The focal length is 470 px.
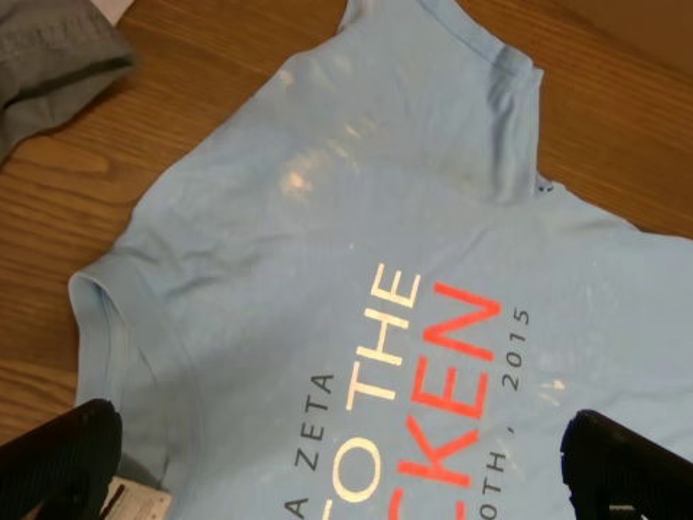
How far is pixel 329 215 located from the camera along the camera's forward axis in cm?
31.4

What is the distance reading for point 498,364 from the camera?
339 millimetres

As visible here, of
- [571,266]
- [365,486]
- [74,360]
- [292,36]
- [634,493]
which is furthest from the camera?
[571,266]

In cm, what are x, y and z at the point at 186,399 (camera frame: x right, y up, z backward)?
(-9.4, -8.2, -27.4)

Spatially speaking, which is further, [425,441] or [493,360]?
[493,360]

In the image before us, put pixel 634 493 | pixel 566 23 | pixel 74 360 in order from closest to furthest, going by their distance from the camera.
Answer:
pixel 634 493
pixel 74 360
pixel 566 23

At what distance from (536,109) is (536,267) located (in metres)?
0.129

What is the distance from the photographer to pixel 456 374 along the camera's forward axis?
0.328 metres

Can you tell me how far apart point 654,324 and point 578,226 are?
0.109 meters

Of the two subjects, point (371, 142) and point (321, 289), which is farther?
point (371, 142)

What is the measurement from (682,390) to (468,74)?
0.317 metres

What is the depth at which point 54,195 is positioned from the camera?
265mm

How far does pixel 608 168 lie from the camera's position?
1.293 ft

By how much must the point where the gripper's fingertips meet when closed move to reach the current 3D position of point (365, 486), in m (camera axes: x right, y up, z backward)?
(0.014, -0.111, -0.205)

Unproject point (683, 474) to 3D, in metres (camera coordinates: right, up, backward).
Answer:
(0.048, -0.031, -0.066)

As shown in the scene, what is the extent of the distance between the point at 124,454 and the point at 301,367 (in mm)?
110

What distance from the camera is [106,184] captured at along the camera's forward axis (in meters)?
0.275

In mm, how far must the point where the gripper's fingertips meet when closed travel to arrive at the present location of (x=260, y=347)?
203

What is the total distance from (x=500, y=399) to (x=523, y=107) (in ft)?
0.742

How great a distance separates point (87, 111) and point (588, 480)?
0.303 meters

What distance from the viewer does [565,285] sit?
0.365 metres

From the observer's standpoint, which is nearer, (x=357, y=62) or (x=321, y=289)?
(x=321, y=289)

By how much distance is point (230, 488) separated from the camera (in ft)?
0.904

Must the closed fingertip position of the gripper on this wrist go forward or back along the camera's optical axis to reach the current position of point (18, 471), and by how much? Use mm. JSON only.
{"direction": "back", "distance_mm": 29}

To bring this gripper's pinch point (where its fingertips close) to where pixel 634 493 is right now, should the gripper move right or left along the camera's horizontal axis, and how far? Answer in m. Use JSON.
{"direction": "right", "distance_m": 0.047}

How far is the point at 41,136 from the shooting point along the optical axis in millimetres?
267

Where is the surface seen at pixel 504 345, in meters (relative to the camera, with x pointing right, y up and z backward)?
(0.115, -0.063, -0.342)
